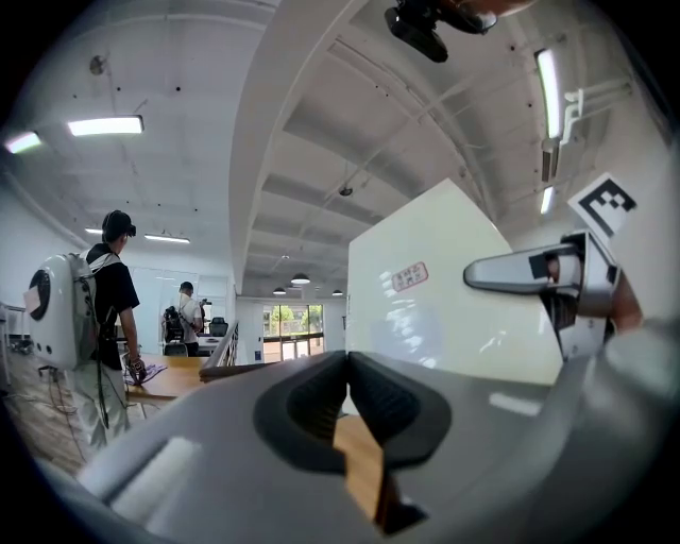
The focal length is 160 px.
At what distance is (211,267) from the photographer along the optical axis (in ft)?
12.756

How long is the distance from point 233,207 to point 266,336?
20.895 feet

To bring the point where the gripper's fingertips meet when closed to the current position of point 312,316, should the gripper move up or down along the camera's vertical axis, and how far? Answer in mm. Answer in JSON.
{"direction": "down", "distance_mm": 1953}

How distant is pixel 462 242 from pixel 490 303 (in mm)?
81

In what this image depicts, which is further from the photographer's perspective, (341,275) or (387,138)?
(341,275)

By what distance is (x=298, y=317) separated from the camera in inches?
265.75

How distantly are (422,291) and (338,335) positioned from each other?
300.55 inches

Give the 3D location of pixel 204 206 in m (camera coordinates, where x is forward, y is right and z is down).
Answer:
(2.836, -3.192, -1.491)

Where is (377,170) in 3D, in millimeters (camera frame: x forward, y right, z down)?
(2413, 559, -1706)

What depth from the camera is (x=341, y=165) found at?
2509 millimetres

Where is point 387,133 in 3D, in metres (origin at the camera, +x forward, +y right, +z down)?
(1.836, 0.612, -1.982)

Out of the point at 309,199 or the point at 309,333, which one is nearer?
the point at 309,199

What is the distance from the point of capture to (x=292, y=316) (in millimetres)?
6659

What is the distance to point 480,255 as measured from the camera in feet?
0.486

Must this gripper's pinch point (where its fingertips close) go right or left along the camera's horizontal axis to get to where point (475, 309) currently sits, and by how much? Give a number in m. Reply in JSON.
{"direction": "right", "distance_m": 0.127}

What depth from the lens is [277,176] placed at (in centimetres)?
263.9

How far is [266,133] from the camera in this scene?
0.663 m

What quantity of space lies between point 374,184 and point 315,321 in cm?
603.9

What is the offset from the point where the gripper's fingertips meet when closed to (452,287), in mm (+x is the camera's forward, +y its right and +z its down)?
(56, 117, -35)

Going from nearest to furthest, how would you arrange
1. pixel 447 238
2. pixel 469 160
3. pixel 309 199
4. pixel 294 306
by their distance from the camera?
pixel 447 238 → pixel 469 160 → pixel 309 199 → pixel 294 306

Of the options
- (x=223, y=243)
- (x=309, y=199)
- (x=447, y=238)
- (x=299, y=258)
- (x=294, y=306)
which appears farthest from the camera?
(x=294, y=306)

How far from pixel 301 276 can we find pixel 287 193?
2.028 m

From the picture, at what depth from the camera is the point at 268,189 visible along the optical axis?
2.762 m

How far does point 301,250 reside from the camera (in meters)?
5.121

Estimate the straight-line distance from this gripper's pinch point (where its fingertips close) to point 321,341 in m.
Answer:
7.738

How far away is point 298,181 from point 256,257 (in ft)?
11.665

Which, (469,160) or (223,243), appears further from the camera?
(223,243)
